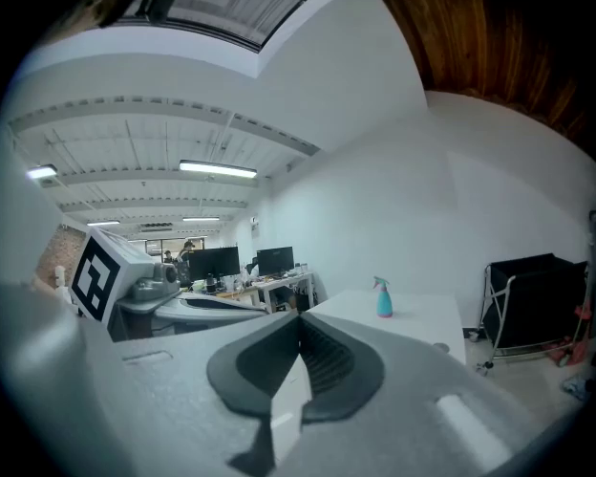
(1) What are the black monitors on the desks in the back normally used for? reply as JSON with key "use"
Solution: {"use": "displaying a computer's screen output"}
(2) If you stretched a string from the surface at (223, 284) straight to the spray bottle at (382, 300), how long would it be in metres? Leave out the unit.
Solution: 1.62
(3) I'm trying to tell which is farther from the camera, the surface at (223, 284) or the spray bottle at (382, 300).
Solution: surface at (223, 284)
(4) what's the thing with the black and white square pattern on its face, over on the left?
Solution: It's a white box-like block with a fiducial marker on it.
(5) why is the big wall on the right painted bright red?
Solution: It isn't red, that wall is white.
